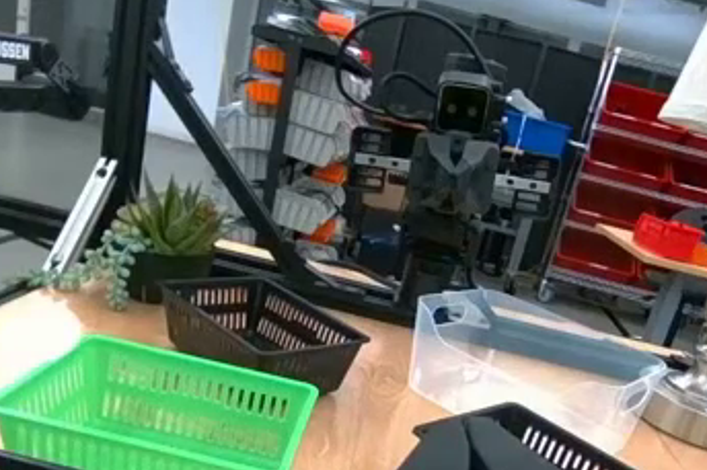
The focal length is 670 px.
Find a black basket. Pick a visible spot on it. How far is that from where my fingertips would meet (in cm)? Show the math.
Where the fingertips would meet: pixel (460, 443), depth: about 10.9 cm
Black basket: pixel (294, 329), depth: about 58.3 cm
Forward = object depth - fingertip depth = 58.3 - 10.9 = 47.4 cm
Right of the fingertips: about -9.9 cm
Down from the fingertips: about -1.9 cm
Straight-line distance = sqrt(forward^2 + right^2 + down^2) = sqrt(47.4^2 + (-9.9)^2 + (-1.9)^2) = 48.5 cm
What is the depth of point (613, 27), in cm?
414.3
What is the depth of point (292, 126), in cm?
263.9
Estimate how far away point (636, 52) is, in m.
4.23
